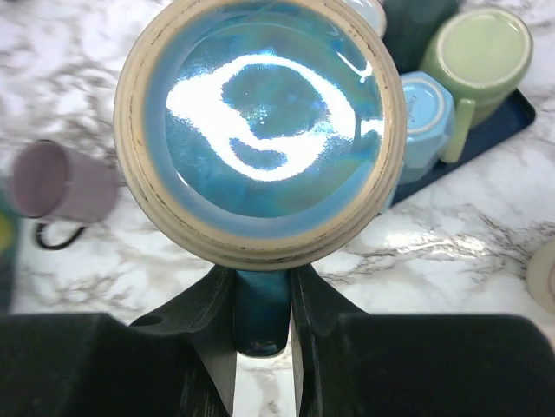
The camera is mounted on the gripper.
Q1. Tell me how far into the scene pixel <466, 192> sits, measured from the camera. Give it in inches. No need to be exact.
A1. 14 inches.

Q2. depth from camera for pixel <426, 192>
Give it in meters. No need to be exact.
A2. 0.37 meters.

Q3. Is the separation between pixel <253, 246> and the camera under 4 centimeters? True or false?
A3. False.

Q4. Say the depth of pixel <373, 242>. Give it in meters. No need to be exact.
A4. 0.37 meters.

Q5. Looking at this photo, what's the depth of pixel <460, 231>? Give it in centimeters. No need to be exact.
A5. 35 centimeters.

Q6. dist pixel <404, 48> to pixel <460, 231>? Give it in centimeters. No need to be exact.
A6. 19 centimeters.

